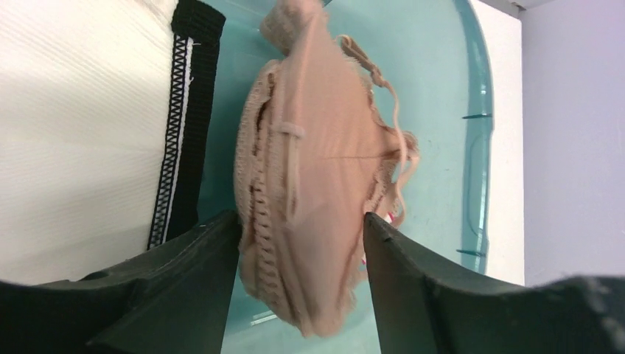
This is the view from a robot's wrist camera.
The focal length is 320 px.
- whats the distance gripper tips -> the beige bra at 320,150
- About 1.5 in
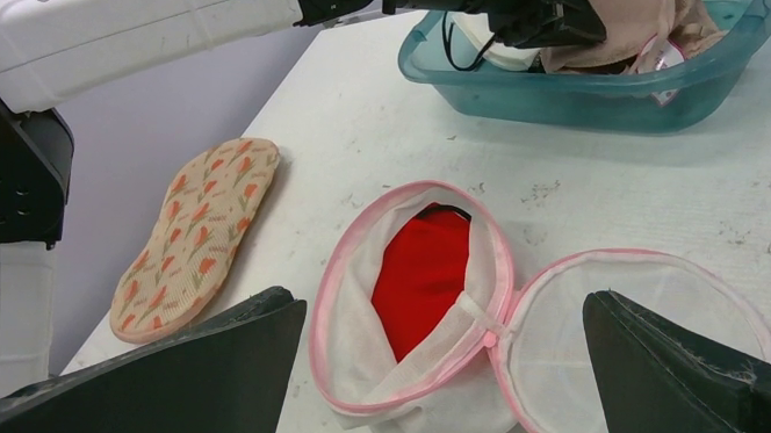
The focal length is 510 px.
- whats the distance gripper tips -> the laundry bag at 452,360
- About 7.7 in
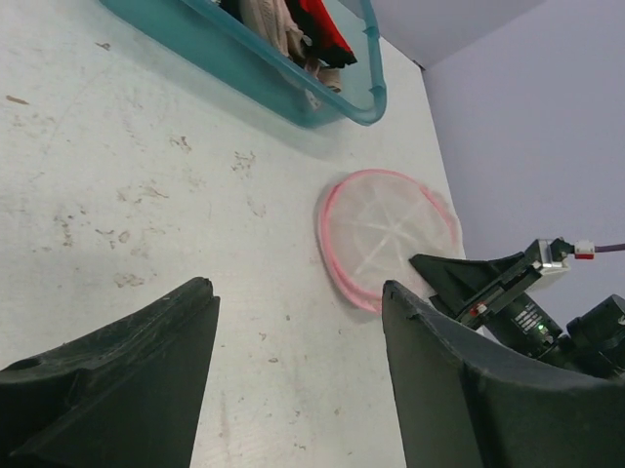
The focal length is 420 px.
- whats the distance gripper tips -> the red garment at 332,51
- About 15.3 in
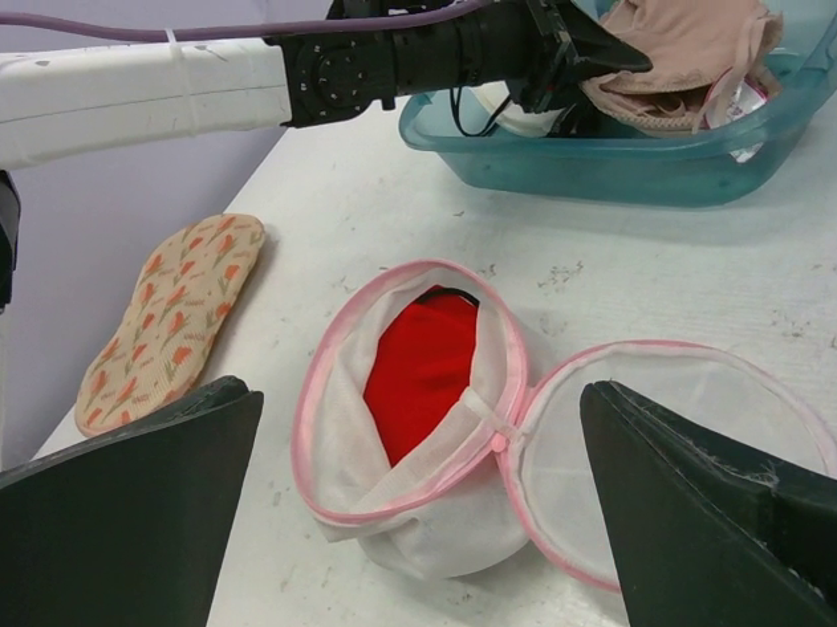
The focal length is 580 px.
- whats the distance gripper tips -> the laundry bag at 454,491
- About 7.5 in
